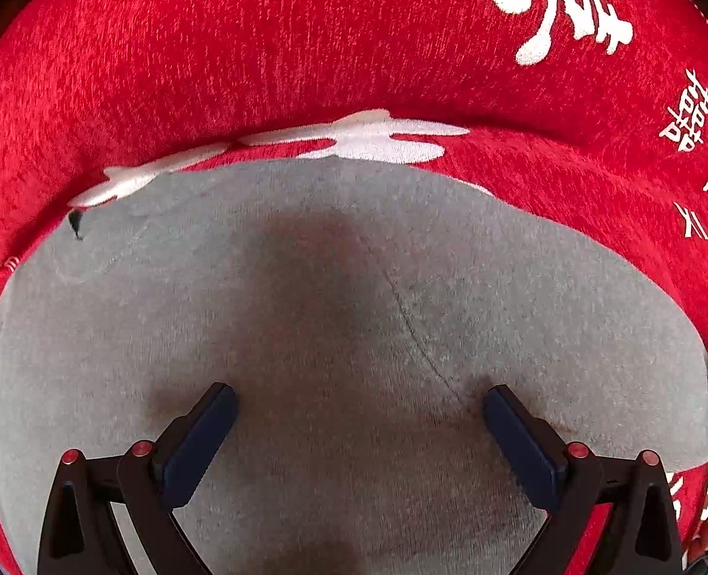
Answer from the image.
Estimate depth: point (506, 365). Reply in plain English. Roughly 11.9 cm.
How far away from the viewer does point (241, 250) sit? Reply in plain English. It's roughly 15.8 cm from the lens.
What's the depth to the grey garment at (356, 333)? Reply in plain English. It's about 13.4 cm away.
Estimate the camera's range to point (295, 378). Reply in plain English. About 12.3 cm.
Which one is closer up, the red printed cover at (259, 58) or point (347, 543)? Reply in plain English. I'd say point (347, 543).
